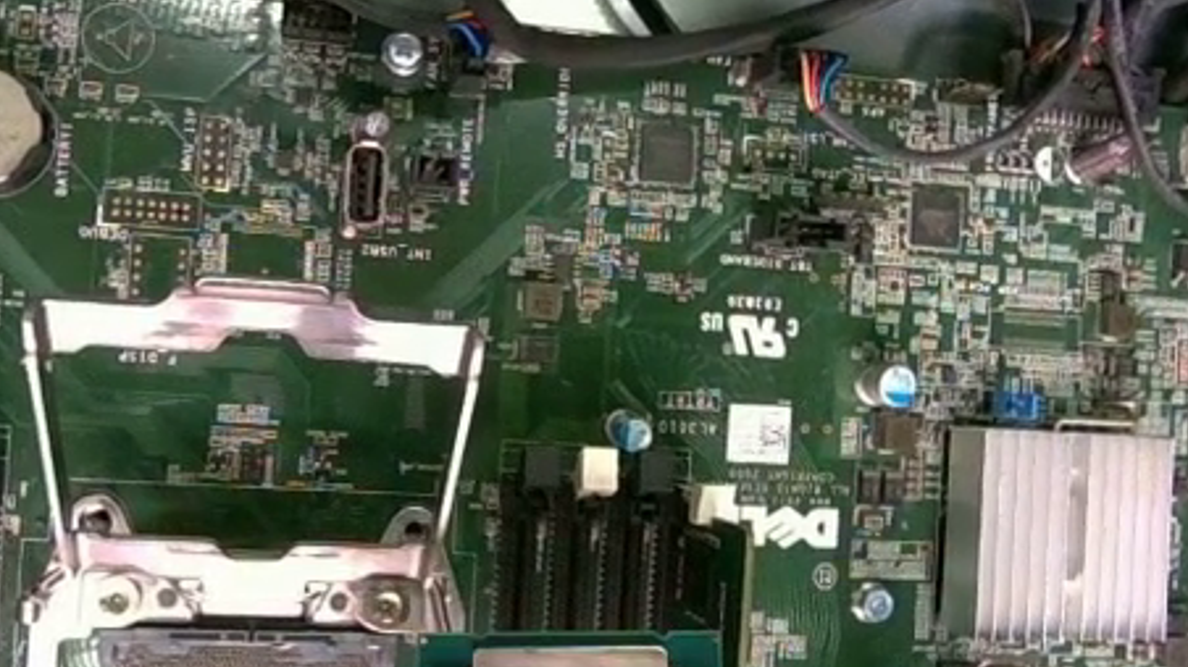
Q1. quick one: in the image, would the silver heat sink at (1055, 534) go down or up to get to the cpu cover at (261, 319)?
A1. up

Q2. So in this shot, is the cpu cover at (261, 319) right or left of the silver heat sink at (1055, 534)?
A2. left

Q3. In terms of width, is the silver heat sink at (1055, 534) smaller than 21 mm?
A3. no

